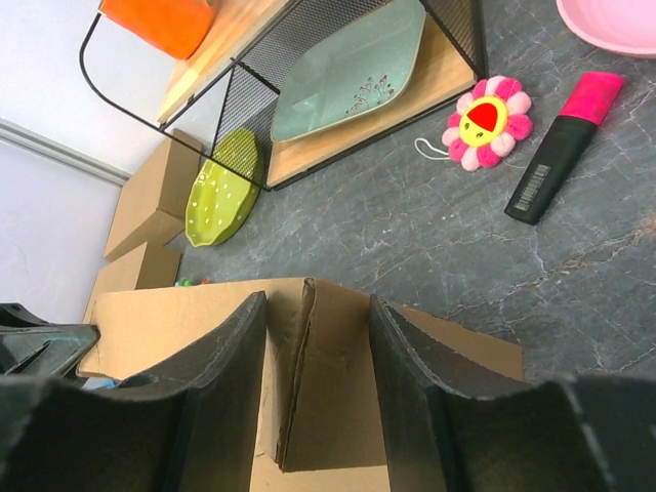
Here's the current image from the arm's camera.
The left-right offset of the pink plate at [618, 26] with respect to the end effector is twenty centimetres to the right.
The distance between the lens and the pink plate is twenty-six centimetres.
